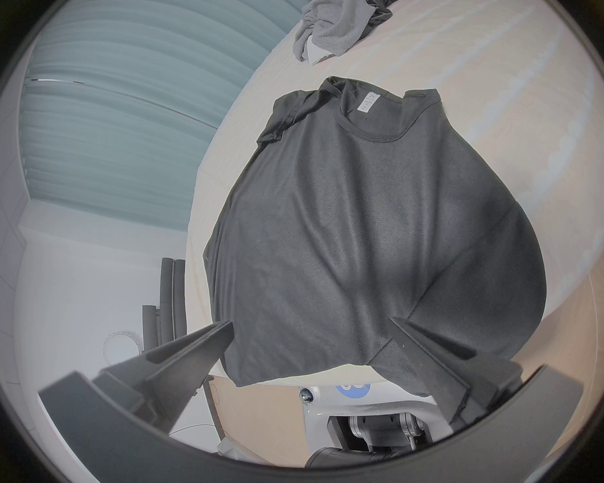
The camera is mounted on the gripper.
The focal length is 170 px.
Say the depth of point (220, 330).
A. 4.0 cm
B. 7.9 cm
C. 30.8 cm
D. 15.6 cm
B.
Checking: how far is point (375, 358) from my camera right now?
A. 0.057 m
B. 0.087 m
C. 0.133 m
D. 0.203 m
C.
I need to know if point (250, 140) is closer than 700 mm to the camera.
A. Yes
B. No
A.
